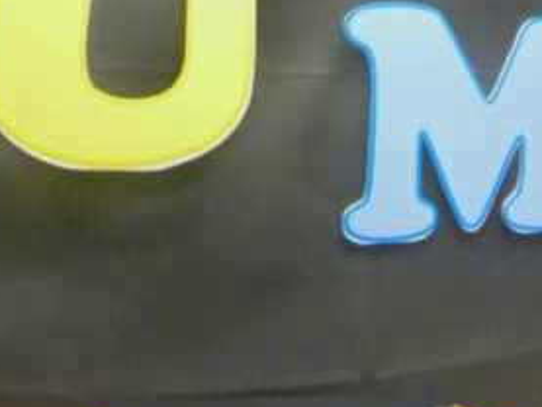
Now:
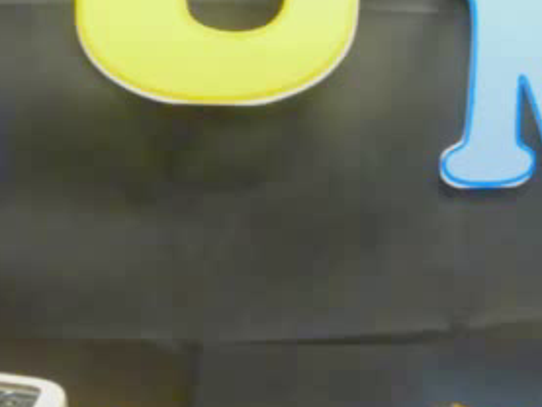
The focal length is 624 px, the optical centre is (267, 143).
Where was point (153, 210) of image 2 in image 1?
[61, 270]
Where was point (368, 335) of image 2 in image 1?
[278, 387]
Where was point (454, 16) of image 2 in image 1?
[354, 75]
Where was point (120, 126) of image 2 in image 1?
[28, 187]
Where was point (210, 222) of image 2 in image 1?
[116, 280]
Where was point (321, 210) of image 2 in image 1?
[224, 267]
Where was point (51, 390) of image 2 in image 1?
out of view
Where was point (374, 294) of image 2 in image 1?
[281, 347]
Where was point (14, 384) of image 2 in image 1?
out of view
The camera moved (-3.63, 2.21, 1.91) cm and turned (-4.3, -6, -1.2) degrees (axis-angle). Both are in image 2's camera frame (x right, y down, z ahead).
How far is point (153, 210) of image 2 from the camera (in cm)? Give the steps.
In image 1: (61, 270)
Lens distortion: too large to triangulate
Estimated depth ≈ 65.1 cm
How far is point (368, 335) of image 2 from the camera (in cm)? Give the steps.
In image 1: (278, 387)
Lens distortion: too large to triangulate
Estimated depth ≈ 67.7 cm
